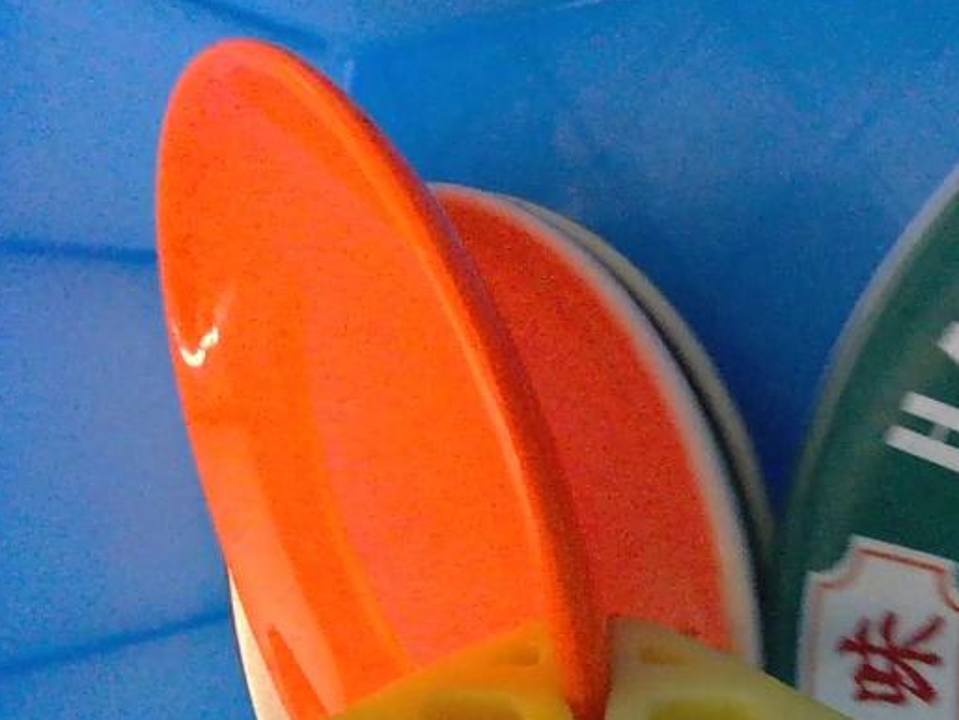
Q: Before grasping the orange plate at (362,416), what lateral and vertical alignment move is needed? In cm, please. Number only. Positive means left and up.
A: [4.5, 0.3]
Q: How far ahead of the fingertips is the blue bin at (640,114), measured along the gripper's pointing direction? In cm, please. Number only.
A: 7.9
Q: Compute the distance along the gripper's forward axis from the finger tips to the orange plate at (362,416). In cm, please. Number only.
A: 5.9
Q: sideways move needed to align with the blue bin at (640,114)? In cm, please. Number only. Count left as positive.
A: -0.9
